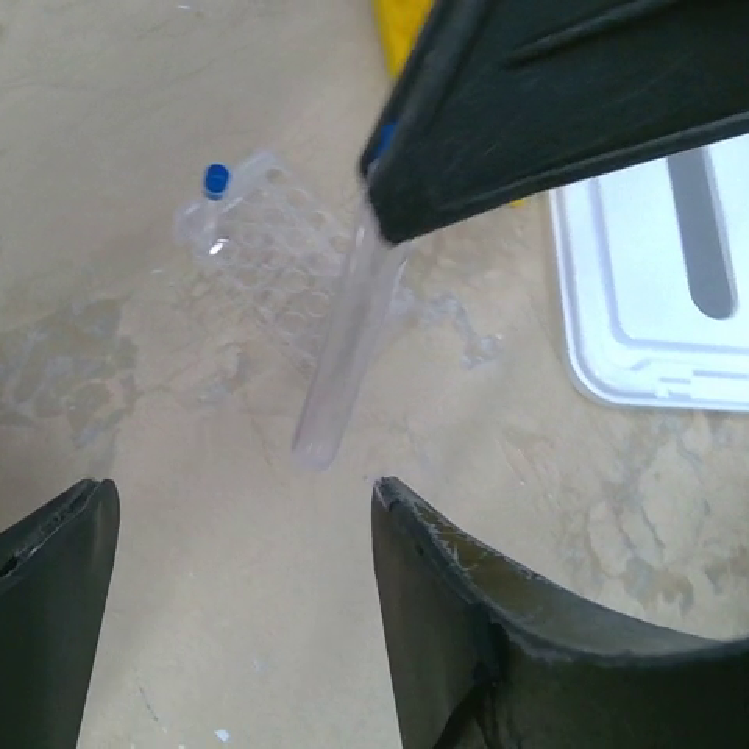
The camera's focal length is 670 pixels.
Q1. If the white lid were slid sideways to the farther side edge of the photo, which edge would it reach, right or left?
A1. left

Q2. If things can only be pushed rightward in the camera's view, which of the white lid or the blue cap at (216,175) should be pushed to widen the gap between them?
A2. the white lid

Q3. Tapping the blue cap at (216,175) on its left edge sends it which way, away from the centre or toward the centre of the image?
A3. toward the centre

